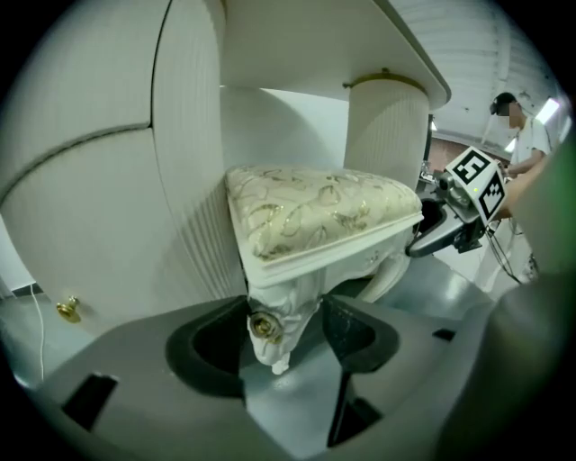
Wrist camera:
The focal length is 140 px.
closer to camera: the surface at (236, 111) or the surface at (335, 127)?
The nearer one is the surface at (236, 111).
The surface at (254, 119) and the surface at (391, 143): which one is nearer to the camera?
The surface at (391, 143), I think.
which is deeper the surface at (348, 161) or the surface at (339, 131)
The surface at (339, 131), by depth.
Measure how far the surface at (339, 131) and the surface at (348, 164) are from each other. Use cm.
Just about 43.0 cm.
Tell me the distance from the viewpoint to the surface at (348, 164). Use cm.
The depth is 41.4 cm.
Measure the straight-line distance from the surface at (335, 127) to the surface at (236, 111). Use cm.
Approximately 52.6 cm.
